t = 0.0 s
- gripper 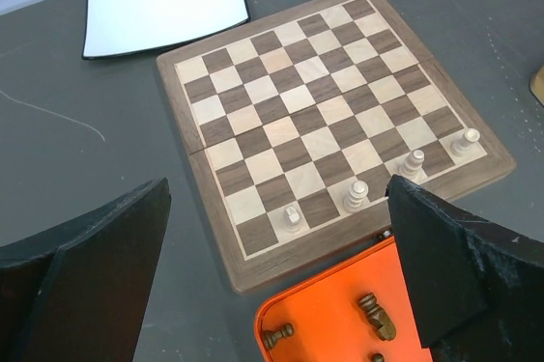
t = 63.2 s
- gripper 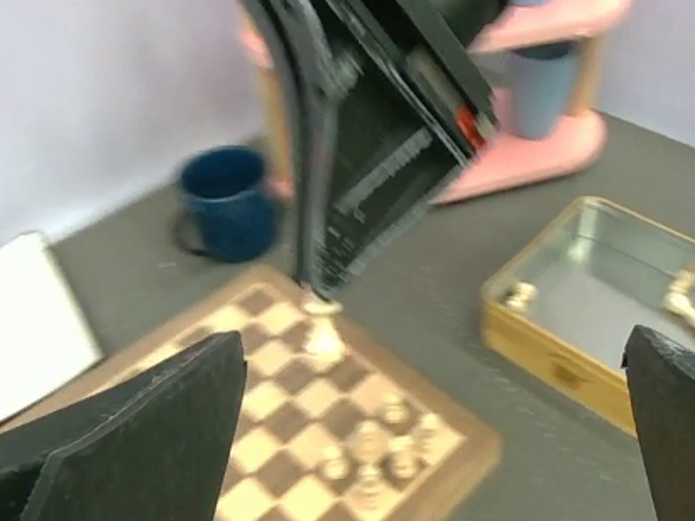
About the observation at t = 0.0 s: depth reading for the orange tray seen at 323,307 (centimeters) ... 33.0
